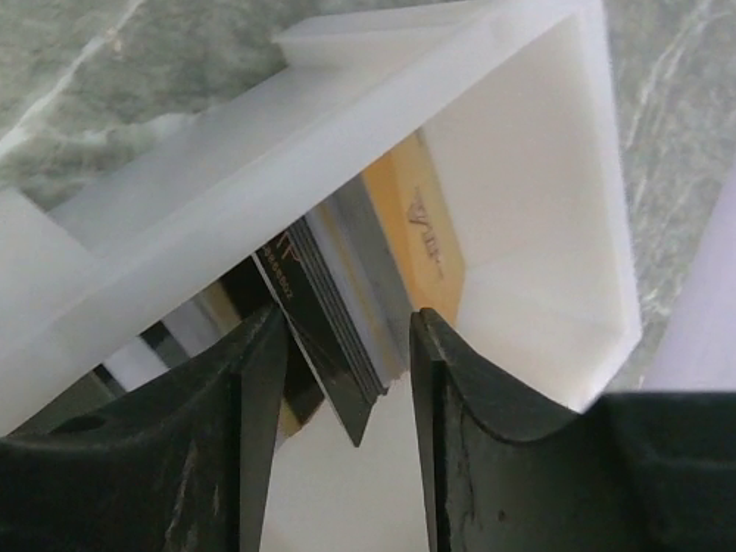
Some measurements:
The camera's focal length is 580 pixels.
Q1. Depth to the credit cards at (359, 280), please. (in centimetres) Format: JSON
A1. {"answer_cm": 16.9}

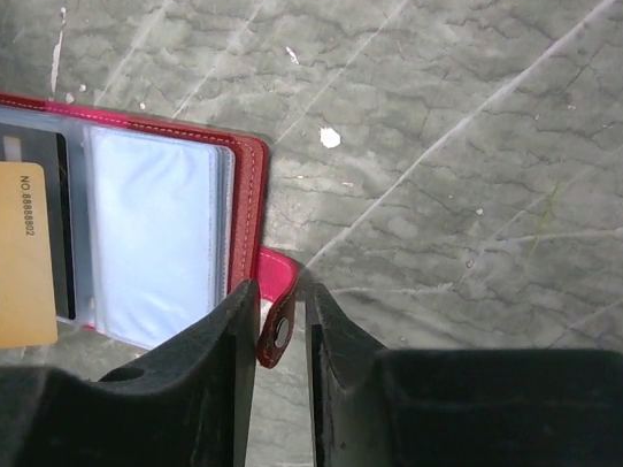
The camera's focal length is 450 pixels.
Q2. Depth to the spot at pixel (555, 66), please. (in centimetres) Format: JSON
A2. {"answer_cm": 13.1}

